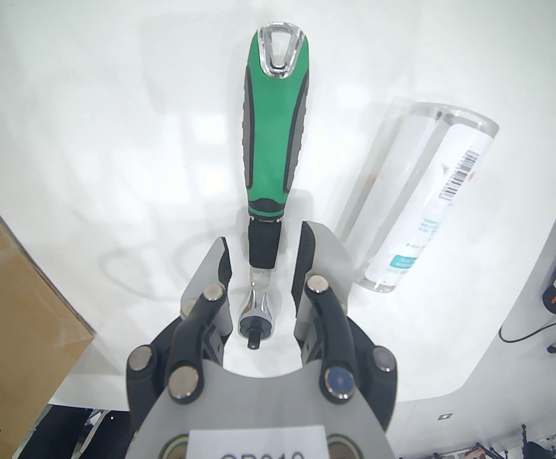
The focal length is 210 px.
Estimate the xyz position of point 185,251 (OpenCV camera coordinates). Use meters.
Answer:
(-0.064, 0.013, 0.167)

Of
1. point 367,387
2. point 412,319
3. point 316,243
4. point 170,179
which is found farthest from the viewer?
point 412,319

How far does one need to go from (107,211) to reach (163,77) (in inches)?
3.99

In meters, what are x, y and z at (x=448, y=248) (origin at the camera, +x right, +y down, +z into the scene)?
(0.132, 0.009, 0.148)

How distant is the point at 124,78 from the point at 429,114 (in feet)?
0.492

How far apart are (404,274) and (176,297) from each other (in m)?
0.180

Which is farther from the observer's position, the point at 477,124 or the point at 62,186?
the point at 62,186

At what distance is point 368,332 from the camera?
0.661ft

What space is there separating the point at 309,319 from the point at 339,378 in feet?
0.073

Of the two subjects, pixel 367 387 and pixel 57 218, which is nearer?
pixel 367 387

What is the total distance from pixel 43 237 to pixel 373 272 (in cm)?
24.6

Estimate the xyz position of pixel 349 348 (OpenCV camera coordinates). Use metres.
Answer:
(0.026, 0.035, 0.067)

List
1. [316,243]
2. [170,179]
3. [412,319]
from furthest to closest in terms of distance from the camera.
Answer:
[412,319] > [170,179] > [316,243]

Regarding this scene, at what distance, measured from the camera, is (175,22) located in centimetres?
9.3

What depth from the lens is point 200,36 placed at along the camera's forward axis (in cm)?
9.6

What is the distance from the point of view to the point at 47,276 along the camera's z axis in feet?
0.628

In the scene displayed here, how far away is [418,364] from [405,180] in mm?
236

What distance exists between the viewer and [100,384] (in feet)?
0.934

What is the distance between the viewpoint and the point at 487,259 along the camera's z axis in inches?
5.93

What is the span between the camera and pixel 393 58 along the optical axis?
94 mm

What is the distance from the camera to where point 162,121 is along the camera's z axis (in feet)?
0.387

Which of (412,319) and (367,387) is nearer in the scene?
(367,387)

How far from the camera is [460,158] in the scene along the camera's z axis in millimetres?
80
